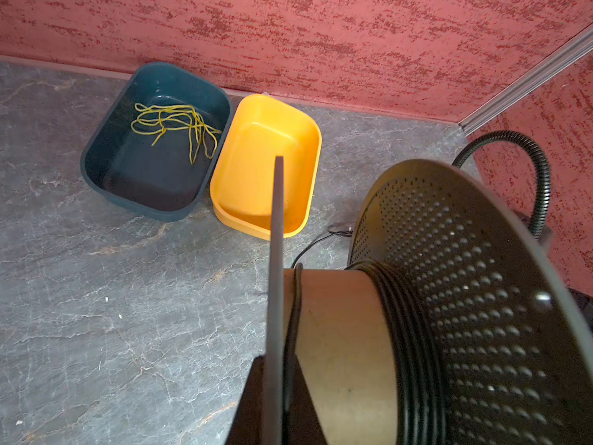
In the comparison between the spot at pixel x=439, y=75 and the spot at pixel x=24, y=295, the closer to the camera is the spot at pixel x=24, y=295.
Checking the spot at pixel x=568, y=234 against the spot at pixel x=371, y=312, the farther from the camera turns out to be the spot at pixel x=568, y=234.
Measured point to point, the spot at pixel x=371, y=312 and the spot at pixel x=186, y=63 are 54.9 cm apart.
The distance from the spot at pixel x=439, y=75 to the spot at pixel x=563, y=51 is 26.7 cm.
